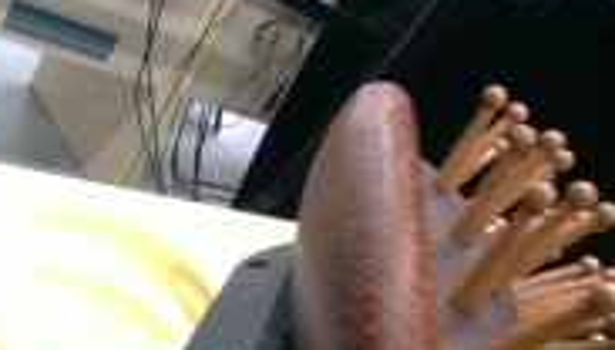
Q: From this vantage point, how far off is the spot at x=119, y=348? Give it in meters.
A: Approximately 0.235 meters
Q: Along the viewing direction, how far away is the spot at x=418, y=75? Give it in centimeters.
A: Approximately 154.3 centimeters
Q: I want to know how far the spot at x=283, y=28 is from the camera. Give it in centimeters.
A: Approximately 178.1 centimeters
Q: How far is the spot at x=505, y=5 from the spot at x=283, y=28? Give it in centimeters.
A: Approximately 52.9 centimeters
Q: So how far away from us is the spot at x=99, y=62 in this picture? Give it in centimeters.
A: Approximately 162.5 centimeters
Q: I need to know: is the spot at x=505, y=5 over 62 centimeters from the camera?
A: Yes
